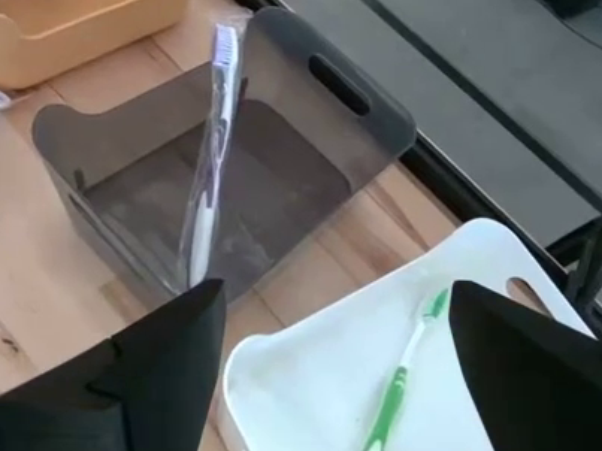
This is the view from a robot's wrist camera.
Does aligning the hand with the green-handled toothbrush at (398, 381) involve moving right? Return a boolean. True
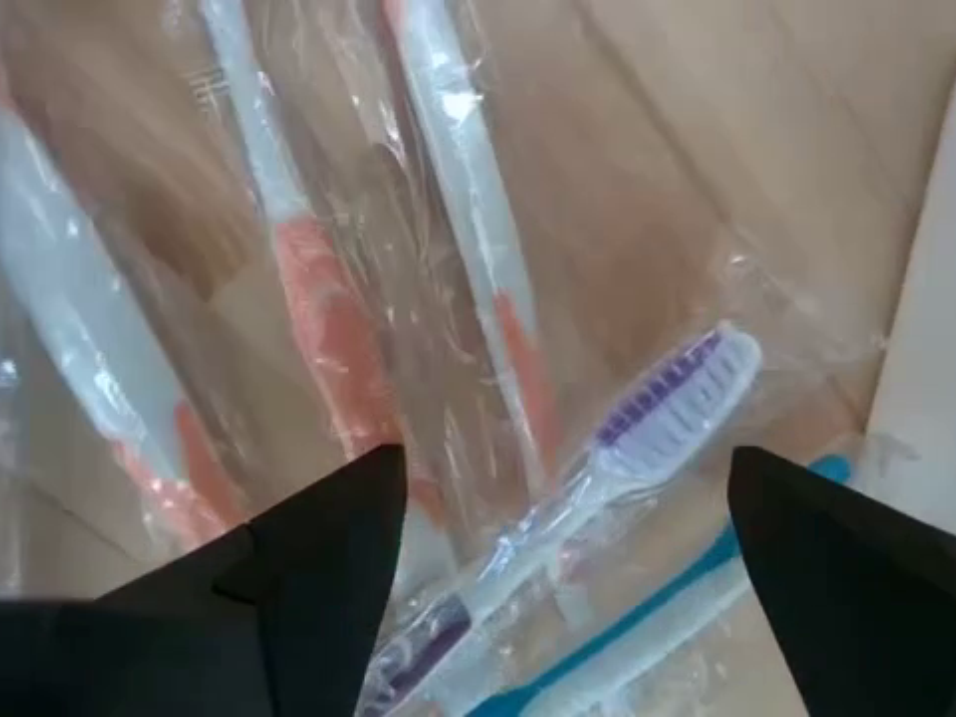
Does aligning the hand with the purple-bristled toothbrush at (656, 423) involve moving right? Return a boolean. True
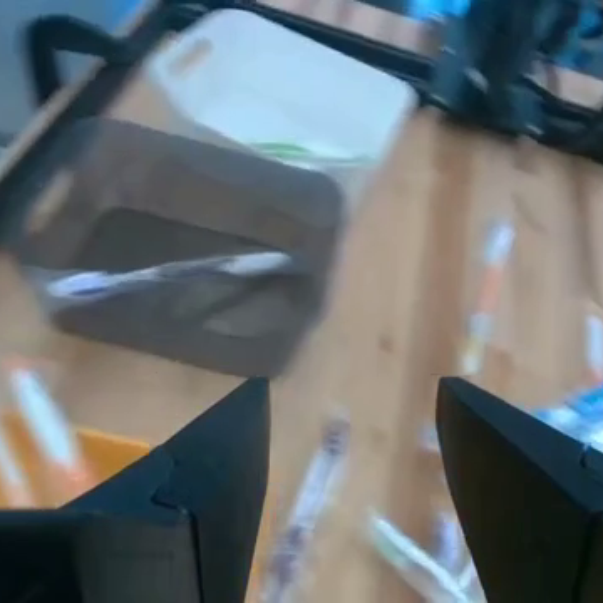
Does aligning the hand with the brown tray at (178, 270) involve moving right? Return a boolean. False
